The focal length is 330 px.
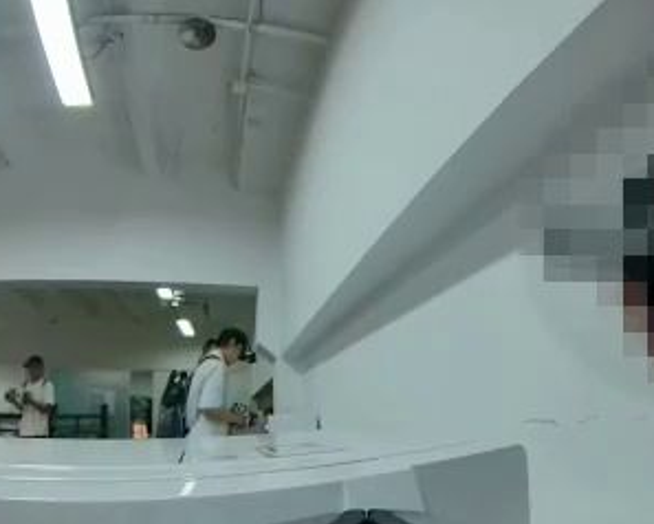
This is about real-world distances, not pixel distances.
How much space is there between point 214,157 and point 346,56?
5.856ft

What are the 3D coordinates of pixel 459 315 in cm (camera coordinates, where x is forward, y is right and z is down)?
(76.9, 32.4, 12.4)

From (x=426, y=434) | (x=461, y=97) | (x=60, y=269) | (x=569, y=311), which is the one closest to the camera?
(x=569, y=311)

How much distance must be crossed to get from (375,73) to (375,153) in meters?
0.315

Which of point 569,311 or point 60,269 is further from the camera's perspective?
point 60,269

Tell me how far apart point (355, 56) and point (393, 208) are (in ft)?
2.863

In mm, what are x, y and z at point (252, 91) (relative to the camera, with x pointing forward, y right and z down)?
(2170, -492, -1127)

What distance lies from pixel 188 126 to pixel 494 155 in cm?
259.1

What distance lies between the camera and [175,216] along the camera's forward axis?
285.5cm

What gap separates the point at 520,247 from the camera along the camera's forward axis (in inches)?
24.00

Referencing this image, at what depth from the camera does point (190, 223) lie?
2868mm

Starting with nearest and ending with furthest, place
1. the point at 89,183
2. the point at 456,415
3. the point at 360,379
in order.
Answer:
the point at 456,415
the point at 360,379
the point at 89,183

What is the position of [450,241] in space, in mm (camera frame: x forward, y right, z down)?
(847, 319, -63)

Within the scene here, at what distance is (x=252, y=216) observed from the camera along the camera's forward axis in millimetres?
3046

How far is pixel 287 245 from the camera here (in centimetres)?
252.7

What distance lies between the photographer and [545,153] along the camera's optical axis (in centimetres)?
57.0

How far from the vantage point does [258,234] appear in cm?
299.6

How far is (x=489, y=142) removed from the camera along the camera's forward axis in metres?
0.570

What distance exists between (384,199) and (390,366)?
0.563 meters

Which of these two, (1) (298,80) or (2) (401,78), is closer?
(2) (401,78)

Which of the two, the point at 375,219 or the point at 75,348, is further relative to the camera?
the point at 75,348

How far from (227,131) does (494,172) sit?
2463mm

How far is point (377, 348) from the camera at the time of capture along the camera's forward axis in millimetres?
1202
